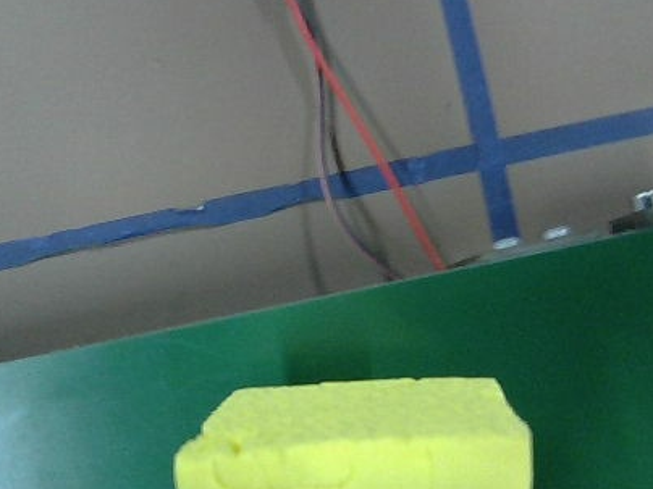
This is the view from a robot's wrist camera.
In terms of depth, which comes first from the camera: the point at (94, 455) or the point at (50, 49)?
The point at (94, 455)
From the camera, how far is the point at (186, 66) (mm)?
Approx. 280 millimetres
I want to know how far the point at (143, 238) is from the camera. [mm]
Approx. 273 millimetres
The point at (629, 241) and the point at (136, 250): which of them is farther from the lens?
The point at (136, 250)
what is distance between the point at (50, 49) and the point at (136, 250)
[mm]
Approx. 82 millimetres
